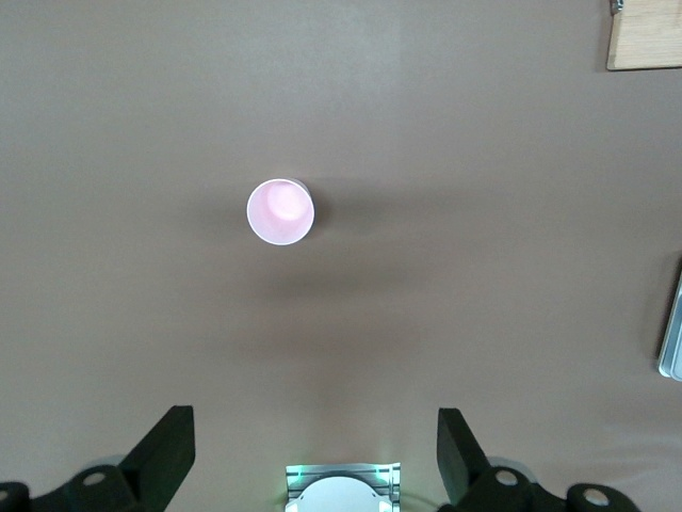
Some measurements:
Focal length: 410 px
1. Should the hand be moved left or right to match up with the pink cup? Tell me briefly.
Confirmed: left.
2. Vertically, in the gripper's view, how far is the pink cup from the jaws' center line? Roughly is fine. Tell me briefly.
Just 94 millimeters up.
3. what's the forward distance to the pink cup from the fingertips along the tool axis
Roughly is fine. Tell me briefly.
About 383 millimeters, forward only.
